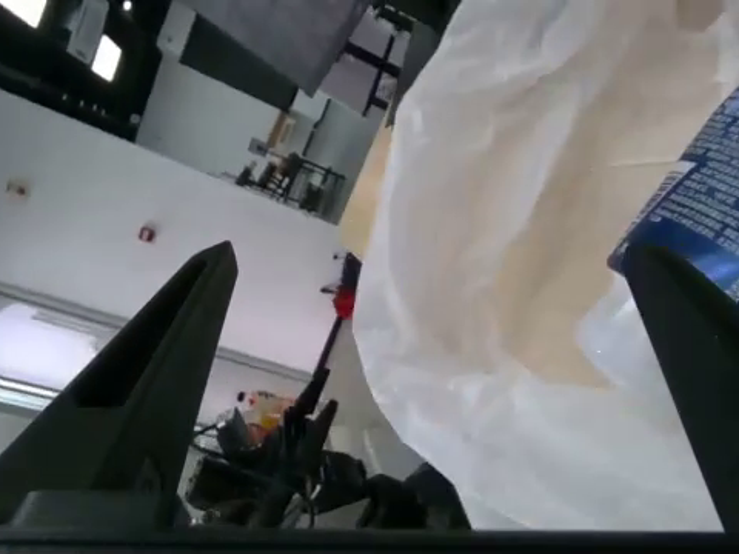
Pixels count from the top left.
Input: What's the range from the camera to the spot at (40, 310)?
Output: It's 3206 millimeters away.
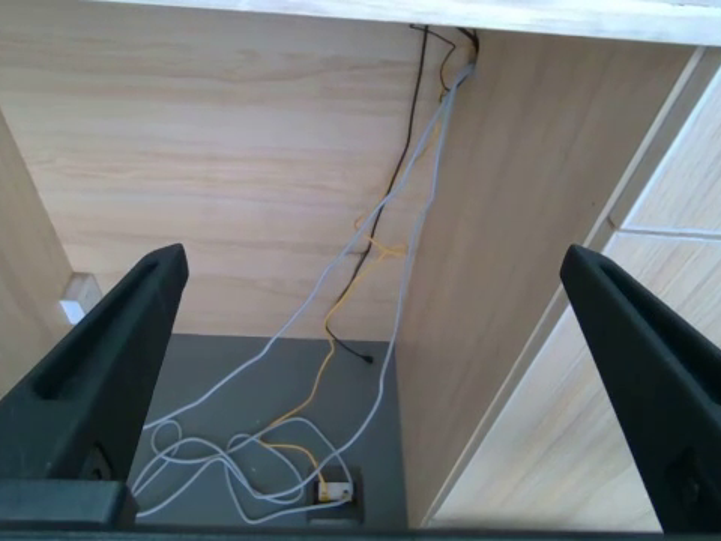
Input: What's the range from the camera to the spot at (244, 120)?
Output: It's 854 millimeters away.
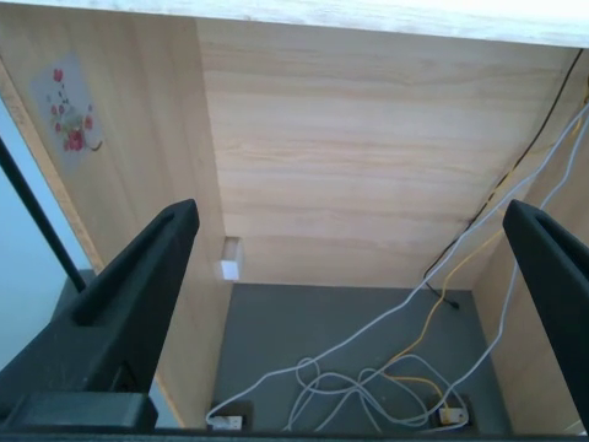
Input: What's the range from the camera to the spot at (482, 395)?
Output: It's 1035 millimeters away.
